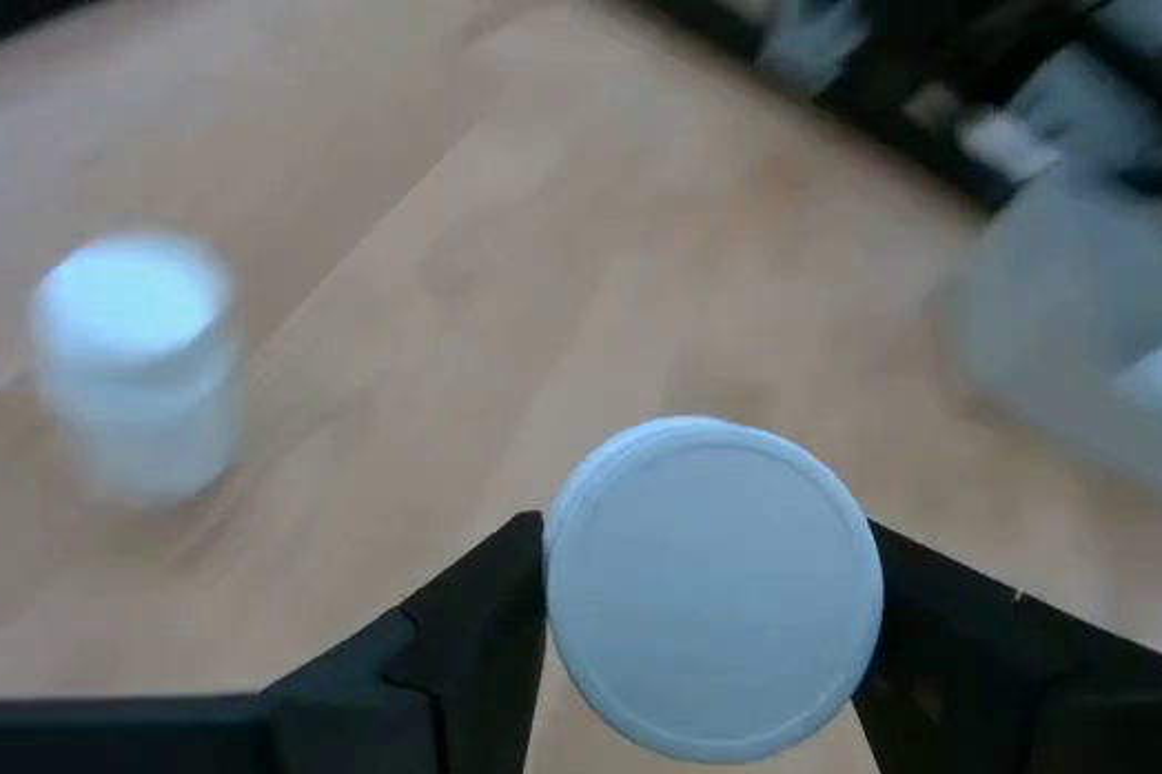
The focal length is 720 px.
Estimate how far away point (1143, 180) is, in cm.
49.4
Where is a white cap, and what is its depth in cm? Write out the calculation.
Position in the image: (708, 540)
Opposite edges: (548, 589), (881, 589)
Size in pixels = 881 - 548 = 333 px
Real size ~ 3.7 cm
Distance = focal length * real size / size in pixels = 720 * 3.7 / 333 = 8.0 cm
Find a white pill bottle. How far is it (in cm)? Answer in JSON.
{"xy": [131, 324], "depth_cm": 16.6}
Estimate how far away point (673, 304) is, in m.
0.35
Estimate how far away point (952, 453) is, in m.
0.37
